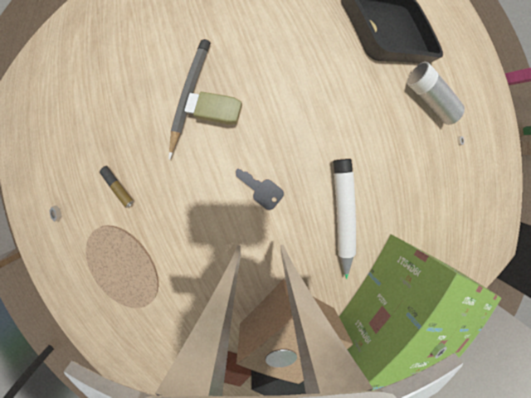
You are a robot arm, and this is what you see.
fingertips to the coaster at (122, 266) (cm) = 14.8
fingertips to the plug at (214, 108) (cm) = 10.4
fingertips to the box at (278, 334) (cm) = 6.6
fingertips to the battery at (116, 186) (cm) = 13.3
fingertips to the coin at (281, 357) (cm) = 9.3
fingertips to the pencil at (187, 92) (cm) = 12.9
